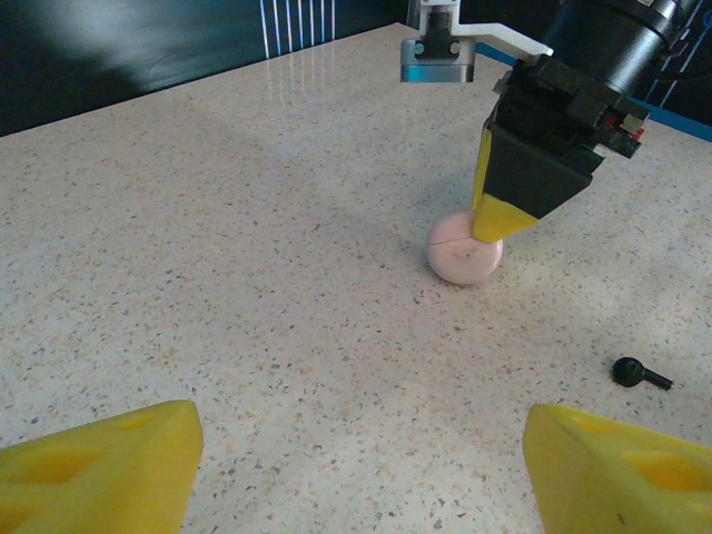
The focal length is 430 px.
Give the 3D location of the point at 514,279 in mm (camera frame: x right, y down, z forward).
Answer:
(109, 9, 298)

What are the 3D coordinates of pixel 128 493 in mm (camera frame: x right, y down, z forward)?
(-35, 35, 66)

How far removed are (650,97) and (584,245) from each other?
321 millimetres

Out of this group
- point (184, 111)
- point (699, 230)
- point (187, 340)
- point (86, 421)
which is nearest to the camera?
point (86, 421)

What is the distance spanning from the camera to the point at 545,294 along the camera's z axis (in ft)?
0.953

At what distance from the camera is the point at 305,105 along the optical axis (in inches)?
18.11

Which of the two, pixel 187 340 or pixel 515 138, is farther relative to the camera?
pixel 187 340

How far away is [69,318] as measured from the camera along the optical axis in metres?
0.260

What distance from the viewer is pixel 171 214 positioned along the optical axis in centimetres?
33.0

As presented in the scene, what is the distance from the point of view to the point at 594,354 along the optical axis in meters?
0.259

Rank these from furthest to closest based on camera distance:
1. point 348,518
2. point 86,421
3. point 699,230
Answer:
point 699,230 > point 86,421 > point 348,518

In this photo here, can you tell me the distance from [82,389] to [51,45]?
13.18 inches

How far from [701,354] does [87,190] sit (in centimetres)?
45.0

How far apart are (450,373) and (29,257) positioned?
288 millimetres

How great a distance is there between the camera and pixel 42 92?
0.403 meters

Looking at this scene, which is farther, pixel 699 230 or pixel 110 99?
pixel 110 99

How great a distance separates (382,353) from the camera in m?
0.253

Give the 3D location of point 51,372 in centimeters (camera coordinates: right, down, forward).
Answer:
(-16.7, 5.8, 23.5)

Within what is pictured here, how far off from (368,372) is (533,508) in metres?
0.102

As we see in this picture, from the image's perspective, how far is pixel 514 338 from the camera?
0.264 metres

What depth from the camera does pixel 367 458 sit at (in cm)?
21.1

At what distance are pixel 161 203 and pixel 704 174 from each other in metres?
0.484

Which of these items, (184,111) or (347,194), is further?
(184,111)
